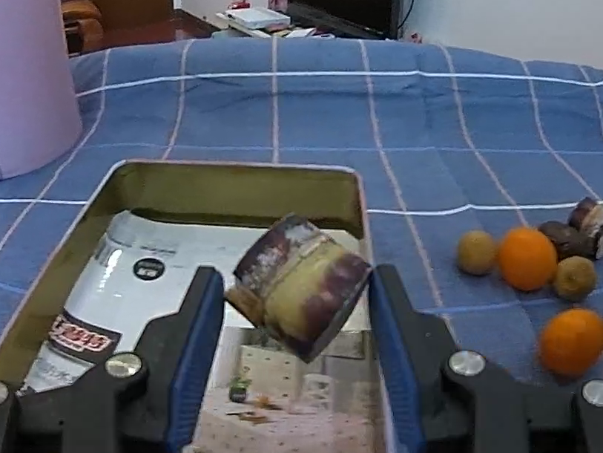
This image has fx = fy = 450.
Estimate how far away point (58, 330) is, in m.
0.191
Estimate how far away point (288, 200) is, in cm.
27.7
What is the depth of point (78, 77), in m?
0.444
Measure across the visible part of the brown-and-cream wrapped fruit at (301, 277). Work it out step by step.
Real size: about 3.0 cm
Edges: (266, 331), (330, 235)
Apparent size = sqrt((330 - 266)^2 + (331 - 235)^2) = 115 px
